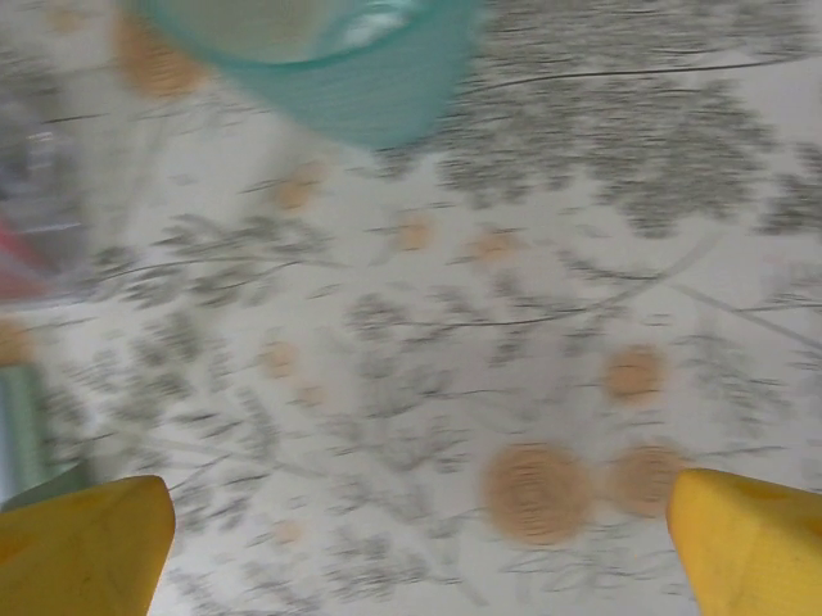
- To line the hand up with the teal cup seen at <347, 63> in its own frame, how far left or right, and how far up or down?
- 25 mm to the left; 75 mm up
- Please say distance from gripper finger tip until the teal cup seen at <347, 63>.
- 156 mm
